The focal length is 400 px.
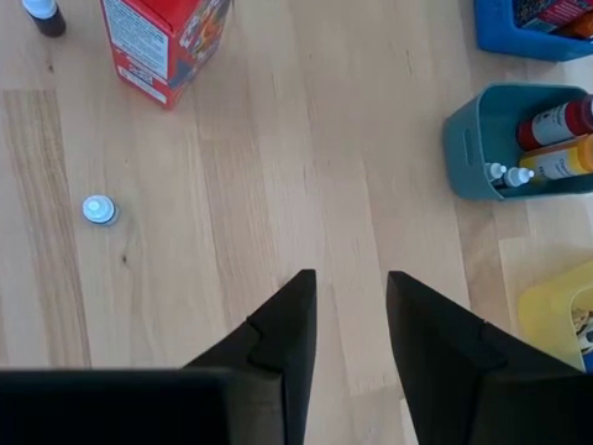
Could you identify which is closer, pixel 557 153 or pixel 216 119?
pixel 216 119

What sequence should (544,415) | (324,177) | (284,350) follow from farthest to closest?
(324,177)
(284,350)
(544,415)

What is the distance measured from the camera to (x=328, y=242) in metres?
0.35

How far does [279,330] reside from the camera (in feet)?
0.23

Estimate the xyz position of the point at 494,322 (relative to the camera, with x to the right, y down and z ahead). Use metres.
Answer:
(0.200, 0.100, 0.393)

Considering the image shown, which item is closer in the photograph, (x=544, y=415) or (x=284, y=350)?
(x=544, y=415)

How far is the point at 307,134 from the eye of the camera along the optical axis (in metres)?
0.35

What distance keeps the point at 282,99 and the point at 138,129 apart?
11.7 cm

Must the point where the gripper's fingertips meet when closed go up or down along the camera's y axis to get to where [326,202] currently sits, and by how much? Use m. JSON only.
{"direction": "up", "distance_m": 0.036}

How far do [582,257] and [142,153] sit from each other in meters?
0.47

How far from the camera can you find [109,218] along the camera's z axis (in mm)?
268

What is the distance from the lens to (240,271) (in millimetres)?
322

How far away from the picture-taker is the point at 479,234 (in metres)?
0.40

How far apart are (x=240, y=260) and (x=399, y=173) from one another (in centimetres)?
16.8

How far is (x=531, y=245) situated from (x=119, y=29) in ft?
1.38

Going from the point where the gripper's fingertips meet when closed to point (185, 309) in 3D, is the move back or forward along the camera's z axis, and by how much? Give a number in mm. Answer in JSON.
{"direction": "forward", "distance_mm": 199}

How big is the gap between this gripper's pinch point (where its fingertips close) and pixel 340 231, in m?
0.24

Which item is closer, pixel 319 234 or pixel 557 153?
pixel 319 234

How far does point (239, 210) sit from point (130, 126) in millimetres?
102

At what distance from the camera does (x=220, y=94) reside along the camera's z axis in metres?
0.33

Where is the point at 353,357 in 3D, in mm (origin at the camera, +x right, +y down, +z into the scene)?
(50, 117, 345)

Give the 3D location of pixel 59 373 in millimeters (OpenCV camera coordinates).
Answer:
(-21, 14, 37)

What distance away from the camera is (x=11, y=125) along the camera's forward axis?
11.19 inches

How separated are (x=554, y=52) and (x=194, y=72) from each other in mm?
374

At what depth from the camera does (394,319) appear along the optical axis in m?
0.10

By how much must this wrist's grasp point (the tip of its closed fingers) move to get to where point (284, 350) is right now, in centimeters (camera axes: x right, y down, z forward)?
(-1.8, 0.2, -4.5)

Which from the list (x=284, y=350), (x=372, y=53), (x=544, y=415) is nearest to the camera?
(x=544, y=415)
